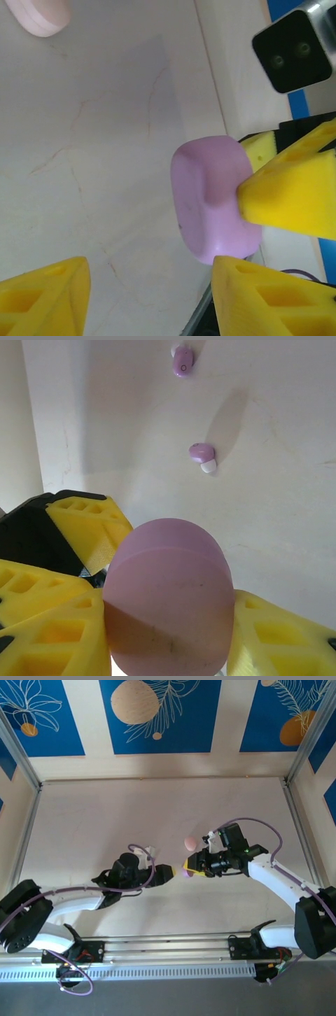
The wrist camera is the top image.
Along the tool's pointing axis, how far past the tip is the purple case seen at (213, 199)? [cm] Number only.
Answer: 2.6
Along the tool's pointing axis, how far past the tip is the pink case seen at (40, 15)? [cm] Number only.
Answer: 14.7
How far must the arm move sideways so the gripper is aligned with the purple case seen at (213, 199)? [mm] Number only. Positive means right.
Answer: 25
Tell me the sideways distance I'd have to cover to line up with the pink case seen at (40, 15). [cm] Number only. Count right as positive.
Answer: -7.6
